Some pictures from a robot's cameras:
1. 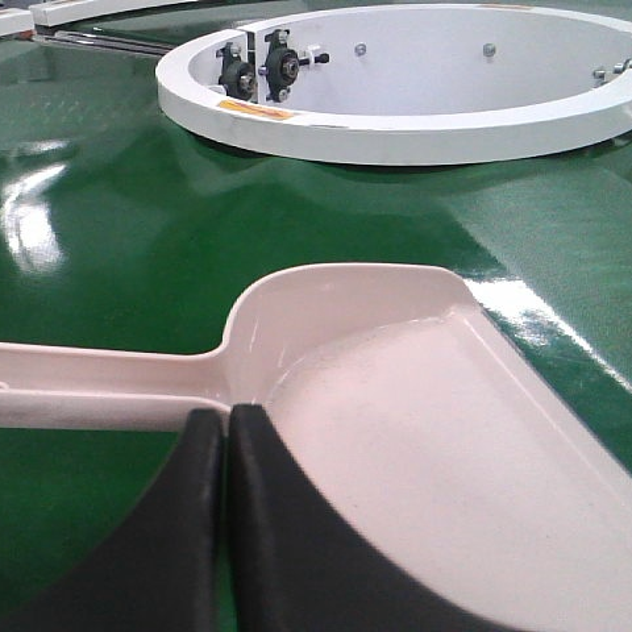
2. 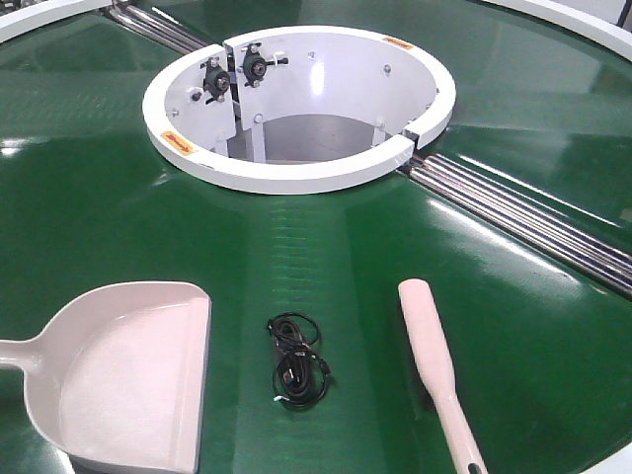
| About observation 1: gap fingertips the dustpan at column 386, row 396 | 0.213 m. |
